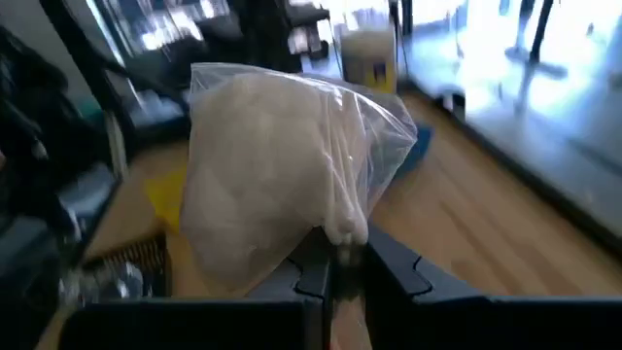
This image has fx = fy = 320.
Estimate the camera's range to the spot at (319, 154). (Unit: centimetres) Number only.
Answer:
10.4
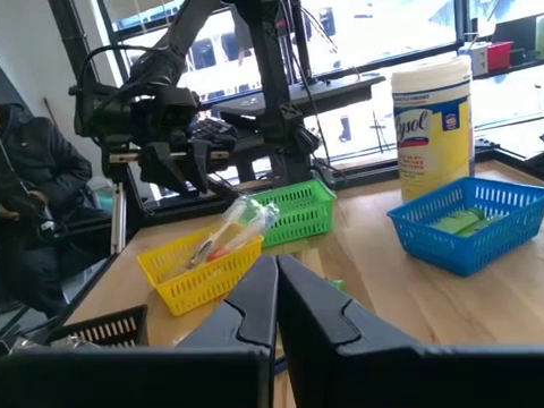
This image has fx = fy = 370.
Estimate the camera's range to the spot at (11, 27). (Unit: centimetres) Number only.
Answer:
285.9
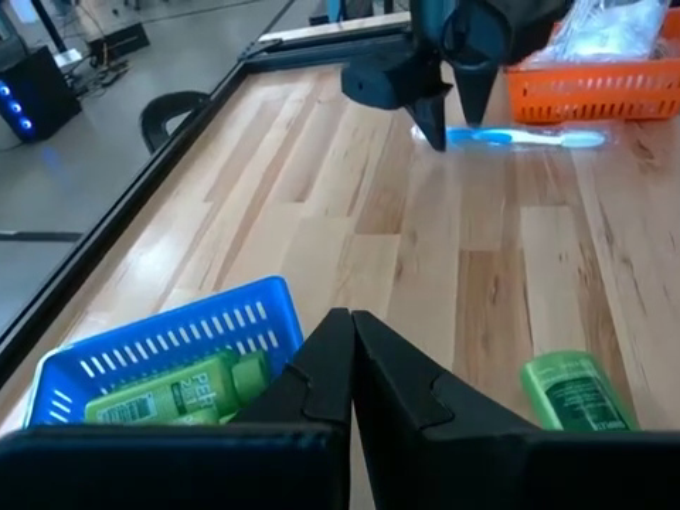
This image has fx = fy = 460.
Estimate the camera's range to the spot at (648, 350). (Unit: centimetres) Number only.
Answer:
26.4
